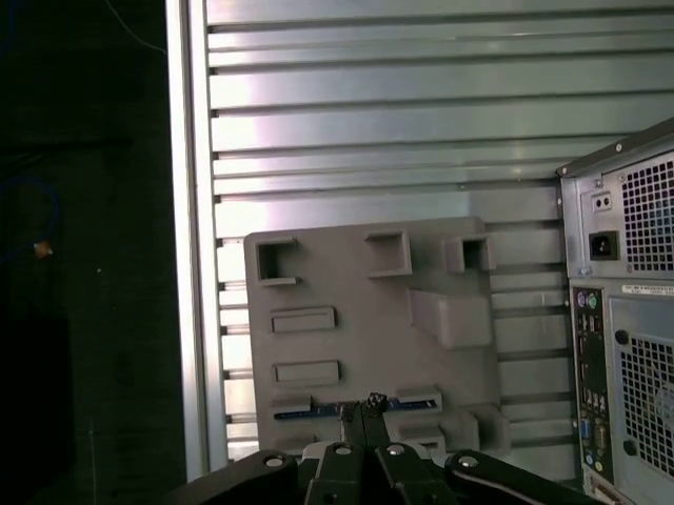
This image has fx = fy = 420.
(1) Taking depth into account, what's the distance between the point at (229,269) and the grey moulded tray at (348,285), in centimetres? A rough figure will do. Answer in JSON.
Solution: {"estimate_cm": 11}
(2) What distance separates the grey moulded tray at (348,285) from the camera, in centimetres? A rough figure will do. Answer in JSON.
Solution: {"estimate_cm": 37}
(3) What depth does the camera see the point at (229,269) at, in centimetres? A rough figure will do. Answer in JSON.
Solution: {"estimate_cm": 38}
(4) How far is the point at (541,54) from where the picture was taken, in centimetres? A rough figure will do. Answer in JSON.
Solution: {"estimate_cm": 39}
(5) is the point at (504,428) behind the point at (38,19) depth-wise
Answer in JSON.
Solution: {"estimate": false}
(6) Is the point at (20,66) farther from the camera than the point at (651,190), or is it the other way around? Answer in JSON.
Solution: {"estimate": "point at (20,66)"}
